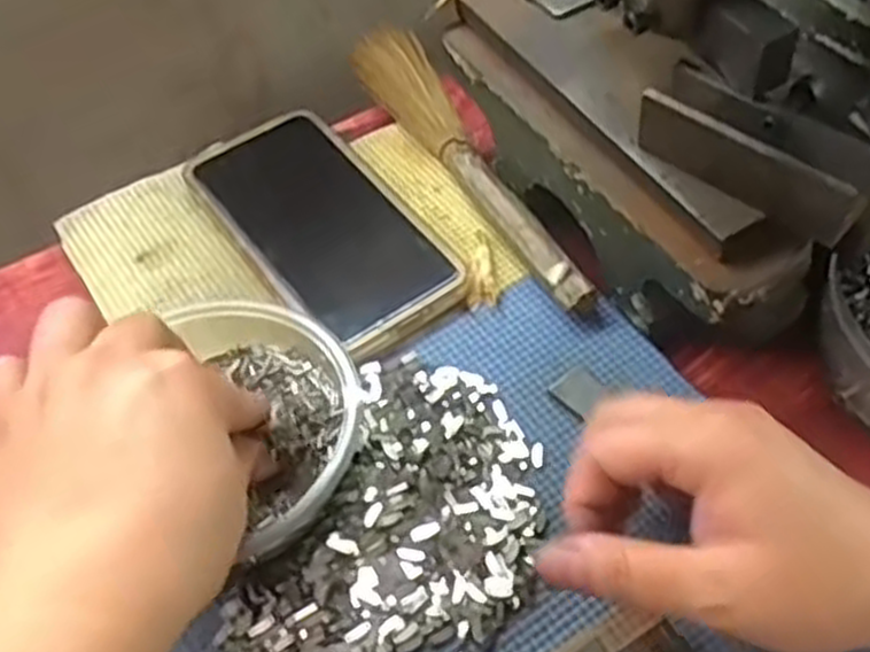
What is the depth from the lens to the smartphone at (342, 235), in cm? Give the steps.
Opposite edges: (235, 139), (418, 329)
True span parallel to the image plane: about 12.7 cm
Span in pixels = sqrt((418 - 235)^2 + (329 - 139)^2) = 264 px
Focal length: about 910 px
Distance = focal length * true span / span in pixels = 910 * 12.7 / 264 = 43.8 cm
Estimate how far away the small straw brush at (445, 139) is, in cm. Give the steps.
Opposite edges: (377, 28), (583, 315)
True span parallel to the image plane: about 18.2 cm
Span in pixels = sqrt((583 - 377)^2 + (315 - 28)^2) = 353 px
Distance = focal length * true span / span in pixels = 910 * 18.2 / 353 = 46.9 cm
